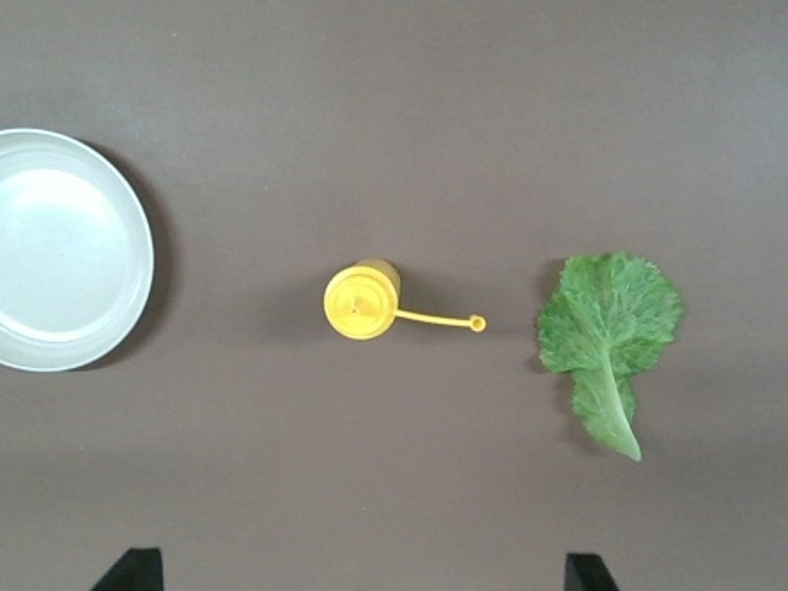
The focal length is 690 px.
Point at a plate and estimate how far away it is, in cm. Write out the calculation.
Position in the image: (34, 250)
Edge pixels: (33, 130), (33, 370)
Apparent size = 370 - 130 = 240 px
True size ≈ 19.9 cm
Distance = focal length × true size / apparent size = 690 × 19.9 / 240 = 57.2 cm
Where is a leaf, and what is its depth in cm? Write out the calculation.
Position in the image: (606, 326)
Edge pixels: (580, 417), (627, 256)
Apparent size = √((627 - 580)² + (417 - 256)²) = 168 px
True size ≈ 14.0 cm
Distance = focal length × true size / apparent size = 690 × 14.0 / 168 = 57.5 cm
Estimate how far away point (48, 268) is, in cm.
57.7
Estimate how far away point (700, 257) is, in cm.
57.5
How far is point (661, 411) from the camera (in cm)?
59.6
